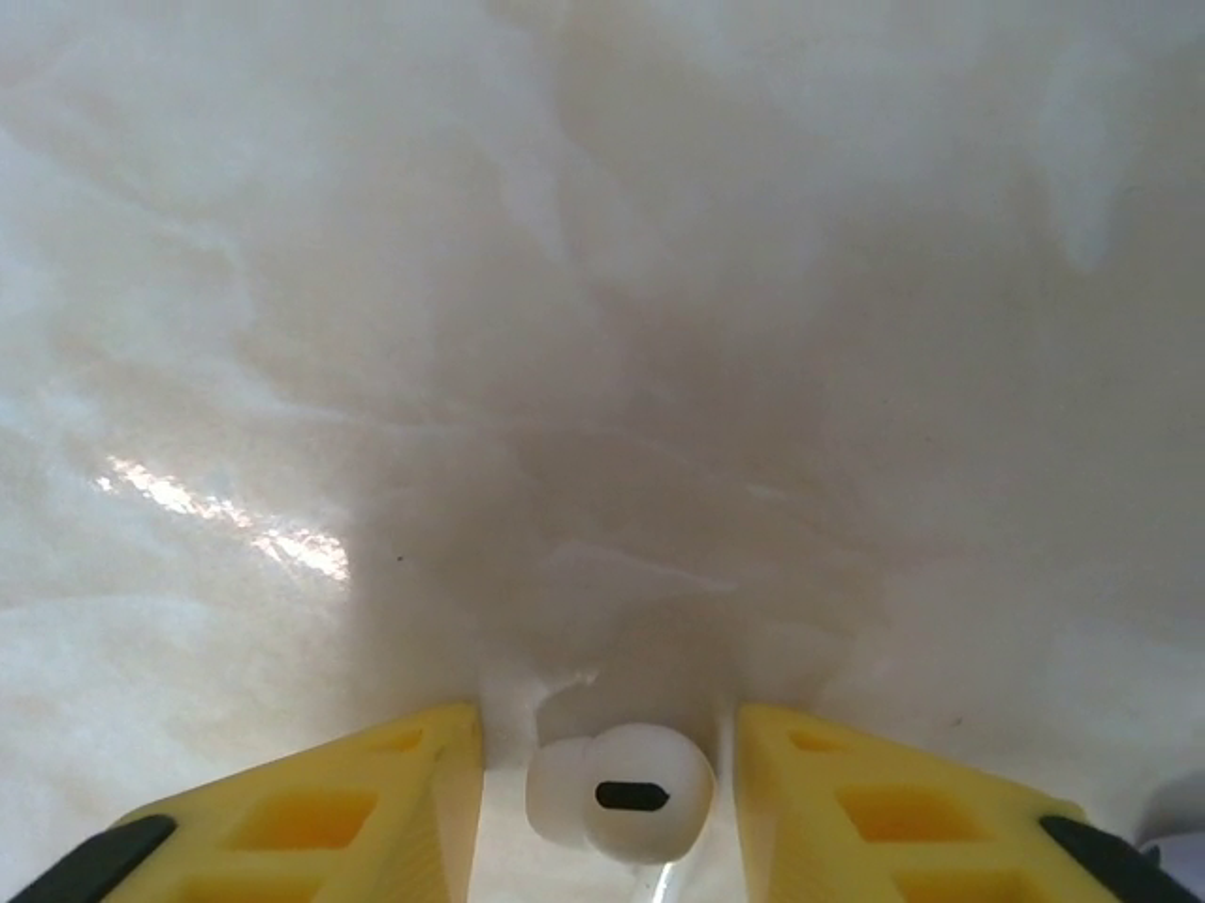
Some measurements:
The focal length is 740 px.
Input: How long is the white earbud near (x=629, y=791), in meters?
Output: about 0.022 m
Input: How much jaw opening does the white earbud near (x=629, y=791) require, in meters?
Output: about 0.014 m
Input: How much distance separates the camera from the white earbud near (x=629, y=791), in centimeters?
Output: about 8.4 cm
